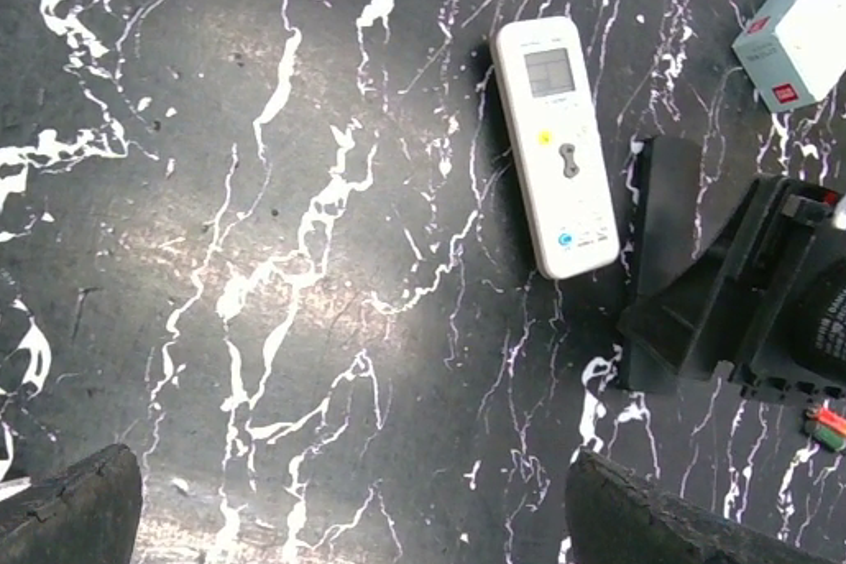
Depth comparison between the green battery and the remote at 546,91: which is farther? green battery
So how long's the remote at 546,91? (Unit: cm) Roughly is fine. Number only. 13
